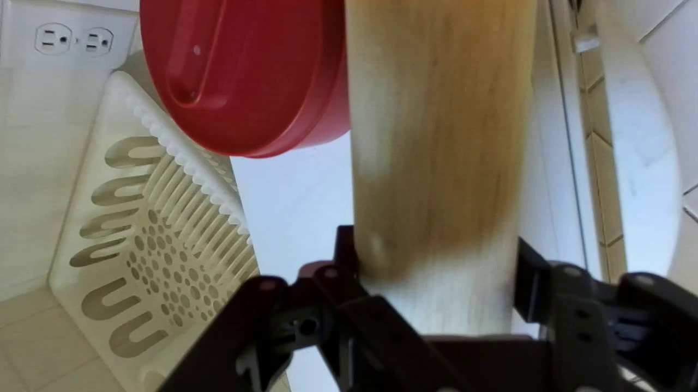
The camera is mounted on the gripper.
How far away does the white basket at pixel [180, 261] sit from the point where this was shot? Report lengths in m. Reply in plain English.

Maybe 0.661 m.

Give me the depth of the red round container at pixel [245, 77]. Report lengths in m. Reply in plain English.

About 0.187 m.

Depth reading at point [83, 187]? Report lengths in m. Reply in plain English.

Its depth is about 0.556 m.

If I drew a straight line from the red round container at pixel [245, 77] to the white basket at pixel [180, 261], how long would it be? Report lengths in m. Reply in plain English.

My estimate is 0.553 m.

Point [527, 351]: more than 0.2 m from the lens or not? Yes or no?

No.

